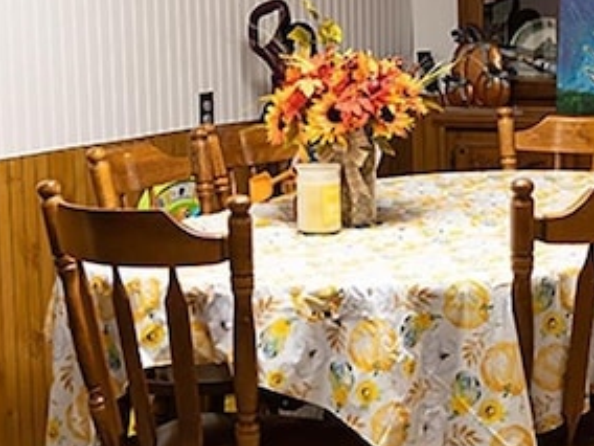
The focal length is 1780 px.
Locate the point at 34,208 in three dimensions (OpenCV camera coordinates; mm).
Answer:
(-653, -37, 4477)

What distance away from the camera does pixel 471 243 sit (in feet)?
10.9

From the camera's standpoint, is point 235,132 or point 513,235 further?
point 235,132

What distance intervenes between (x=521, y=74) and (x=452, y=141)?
12.8 inches

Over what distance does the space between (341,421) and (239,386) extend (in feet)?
0.87

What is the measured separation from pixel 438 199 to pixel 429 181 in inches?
12.5

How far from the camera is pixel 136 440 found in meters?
3.17

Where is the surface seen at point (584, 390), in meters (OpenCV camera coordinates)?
(0.50, 0.29, 3.11)

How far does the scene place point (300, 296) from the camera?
2955 millimetres

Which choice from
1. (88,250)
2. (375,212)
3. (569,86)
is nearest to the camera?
(88,250)

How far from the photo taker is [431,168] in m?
6.03

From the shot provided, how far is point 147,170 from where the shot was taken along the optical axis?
3820 mm

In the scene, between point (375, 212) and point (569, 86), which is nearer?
point (375, 212)

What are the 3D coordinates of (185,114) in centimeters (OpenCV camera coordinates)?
(-31, -31, 502)

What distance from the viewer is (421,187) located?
4131 millimetres

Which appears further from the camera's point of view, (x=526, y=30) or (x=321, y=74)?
(x=526, y=30)

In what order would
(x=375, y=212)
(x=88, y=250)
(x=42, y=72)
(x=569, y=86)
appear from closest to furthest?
(x=88, y=250) → (x=375, y=212) → (x=42, y=72) → (x=569, y=86)

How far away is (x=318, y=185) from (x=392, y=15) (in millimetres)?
2669

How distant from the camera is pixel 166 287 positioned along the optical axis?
3.04 metres

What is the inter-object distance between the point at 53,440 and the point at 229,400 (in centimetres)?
119

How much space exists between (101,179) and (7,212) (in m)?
0.76

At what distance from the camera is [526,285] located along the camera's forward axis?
2.97 meters

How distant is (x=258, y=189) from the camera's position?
156 inches
